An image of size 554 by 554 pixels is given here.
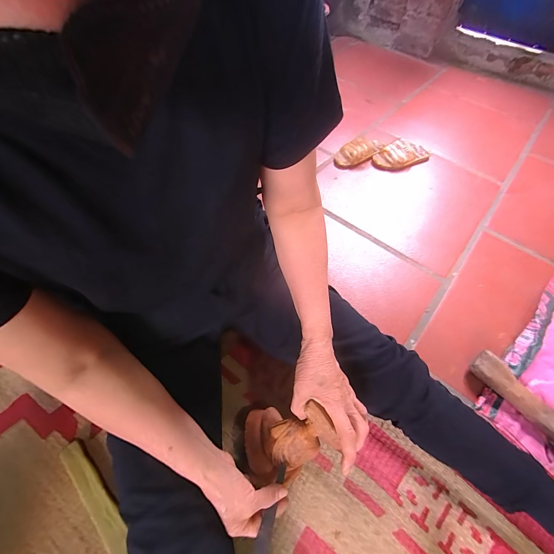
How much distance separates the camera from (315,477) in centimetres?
48.6

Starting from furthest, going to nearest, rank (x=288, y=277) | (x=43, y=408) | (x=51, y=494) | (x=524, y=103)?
(x=524, y=103)
(x=43, y=408)
(x=51, y=494)
(x=288, y=277)

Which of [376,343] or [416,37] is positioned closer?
[376,343]

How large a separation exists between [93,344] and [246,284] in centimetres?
19.7

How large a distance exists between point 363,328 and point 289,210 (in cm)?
24.6

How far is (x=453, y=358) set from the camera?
24.32 inches

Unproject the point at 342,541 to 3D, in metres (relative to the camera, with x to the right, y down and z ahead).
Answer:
(0.103, 0.412, 0.436)

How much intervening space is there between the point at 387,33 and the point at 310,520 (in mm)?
2016

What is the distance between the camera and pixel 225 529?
13.95 inches

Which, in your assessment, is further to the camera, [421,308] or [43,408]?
[421,308]

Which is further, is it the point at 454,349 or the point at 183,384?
the point at 454,349

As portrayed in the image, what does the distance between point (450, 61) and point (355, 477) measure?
174.7cm

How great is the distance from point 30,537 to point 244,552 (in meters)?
0.347

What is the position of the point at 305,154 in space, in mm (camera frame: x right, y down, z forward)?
(30, -129, 297)

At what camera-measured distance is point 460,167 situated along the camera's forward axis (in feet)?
3.205

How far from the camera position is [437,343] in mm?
651

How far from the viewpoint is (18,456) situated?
482 mm

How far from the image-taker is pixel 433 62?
1.345m

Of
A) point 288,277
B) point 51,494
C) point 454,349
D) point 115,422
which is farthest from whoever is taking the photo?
point 454,349

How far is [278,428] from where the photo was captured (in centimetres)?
41.6

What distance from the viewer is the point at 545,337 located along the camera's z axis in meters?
0.621

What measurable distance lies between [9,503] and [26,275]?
499 millimetres

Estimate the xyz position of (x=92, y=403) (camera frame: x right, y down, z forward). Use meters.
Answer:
(-0.198, 0.135, 0.301)
